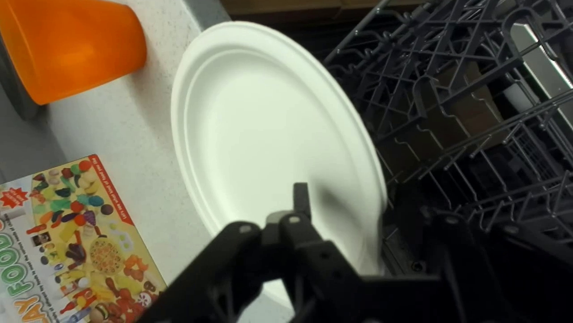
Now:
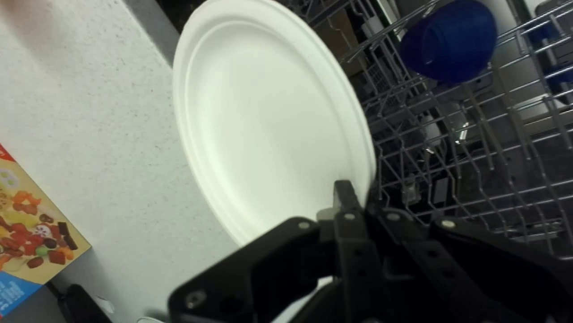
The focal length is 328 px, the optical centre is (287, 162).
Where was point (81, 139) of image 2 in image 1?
[185, 216]
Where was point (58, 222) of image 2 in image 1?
[159, 291]
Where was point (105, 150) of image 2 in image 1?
[205, 232]
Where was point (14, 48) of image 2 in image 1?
[140, 126]
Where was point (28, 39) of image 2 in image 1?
[151, 118]
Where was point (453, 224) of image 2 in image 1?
on the gripper
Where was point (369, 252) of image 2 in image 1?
on the gripper
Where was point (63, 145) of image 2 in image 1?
[170, 219]
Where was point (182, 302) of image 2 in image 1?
on the gripper
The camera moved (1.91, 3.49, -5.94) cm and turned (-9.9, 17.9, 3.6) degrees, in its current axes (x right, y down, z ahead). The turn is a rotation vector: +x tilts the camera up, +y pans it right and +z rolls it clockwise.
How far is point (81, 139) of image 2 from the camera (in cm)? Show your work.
Match in image 1: (185, 216)
Lens distortion: small
Corrected for the turn = (185, 216) rotated by (9.9, -17.9, -3.6) degrees = (61, 173)
Disparity in y = 173 - 139 = 34 px
Pixels from centre = 173 - 162 = 11 px
Depth = (focal length * move down - pixels from centre * move ahead) / disparity = (328 * 3.49 - 11 * (-5.94)) / 34 = (1144.72 - (-65.34)) / 34 = 1210.06 / 34 = 35.6 cm
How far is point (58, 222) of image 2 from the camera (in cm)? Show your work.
Match in image 1: (159, 291)
Lens distortion: small
Corrected for the turn = (159, 291) rotated by (9.9, -17.9, -3.6) degrees = (41, 258)
Disparity in y = 258 - 222 = 36 px
Pixels from centre = 258 - 162 = 96 px
Depth = (focal length * move down - pixels from centre * move ahead) / disparity = (328 * 3.49 - 96 * (-5.94)) / 36 = (1144.72 - (-570.24)) / 36 = 1714.96 / 36 = 47.6 cm
